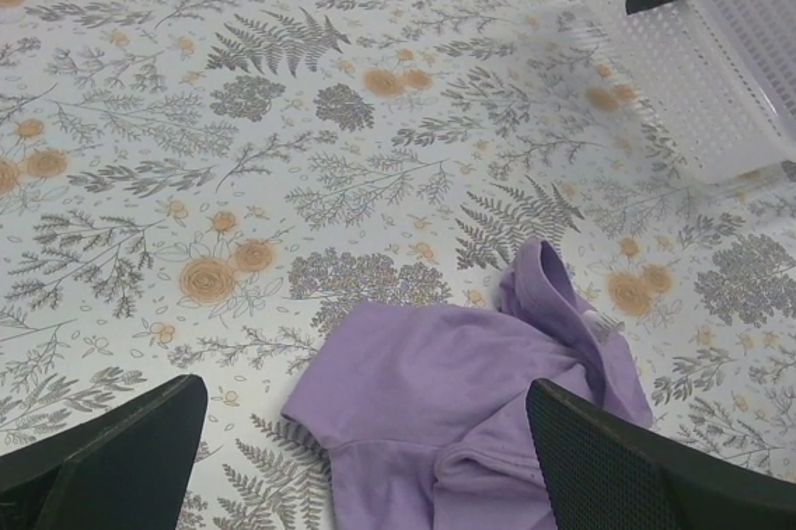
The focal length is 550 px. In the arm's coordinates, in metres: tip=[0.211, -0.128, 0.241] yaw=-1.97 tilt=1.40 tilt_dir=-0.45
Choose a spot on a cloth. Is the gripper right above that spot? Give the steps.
Cloth: pixel (411, 396)
Going straight down, the gripper lands at: (277, 526)
Offset right in the image ≈ 0.072 m
Offset up in the image ≈ 0.072 m
Image right, in the arm's axes = (cos(yaw), sin(yaw)) = (cos(-1.97), sin(-1.97)) = (-0.389, -0.921)
Image up, in the arm's axes = (-sin(yaw), cos(yaw)) = (0.921, -0.389)
Move = offset right × image right + offset up × image up = 0.072 × (-0.389, -0.921) + 0.072 × (0.921, -0.389) = (0.038, -0.094) m
Target = tip + move = (0.211, -0.128) + (0.038, -0.094) = (0.249, -0.222) m
Length of the move = √(0.038² + (-0.094)²) = 0.101 m
Lined up (within 0.02 m)? 0.101 ≥ 0.02, so no
